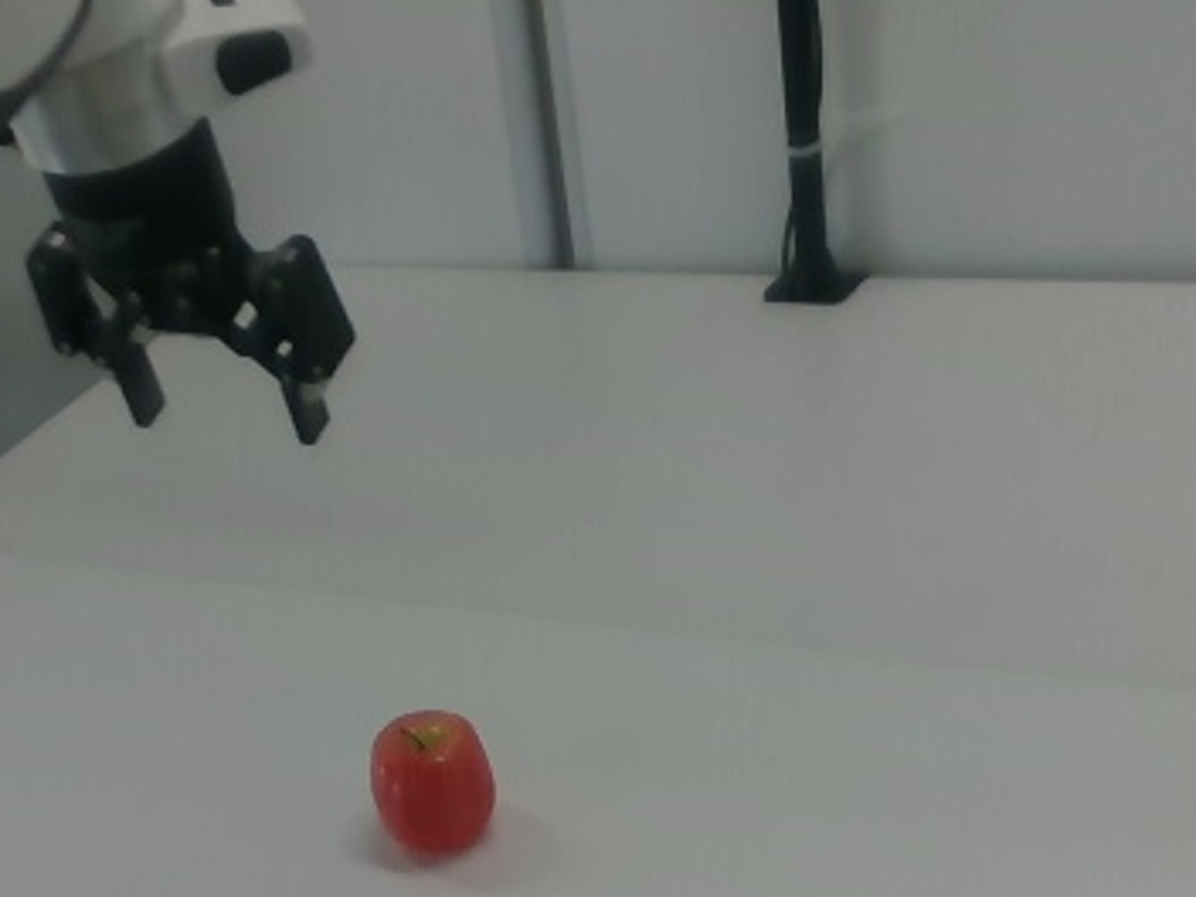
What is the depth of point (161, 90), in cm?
83.0
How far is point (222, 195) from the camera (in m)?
0.89
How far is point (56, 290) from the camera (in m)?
0.95
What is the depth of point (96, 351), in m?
0.98
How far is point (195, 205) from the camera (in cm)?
87.5
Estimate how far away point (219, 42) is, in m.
0.83
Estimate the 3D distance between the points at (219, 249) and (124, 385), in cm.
11.6
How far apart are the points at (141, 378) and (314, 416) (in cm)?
9.7
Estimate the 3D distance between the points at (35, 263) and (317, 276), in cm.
13.7
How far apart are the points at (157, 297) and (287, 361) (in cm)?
6.5
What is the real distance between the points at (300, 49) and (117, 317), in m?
0.16
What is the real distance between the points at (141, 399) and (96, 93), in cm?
20.5
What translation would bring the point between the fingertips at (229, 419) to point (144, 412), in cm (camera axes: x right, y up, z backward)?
-4.2, 0.5, -1.1
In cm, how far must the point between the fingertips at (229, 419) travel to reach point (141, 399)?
4.5
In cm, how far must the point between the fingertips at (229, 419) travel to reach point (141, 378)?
4.8
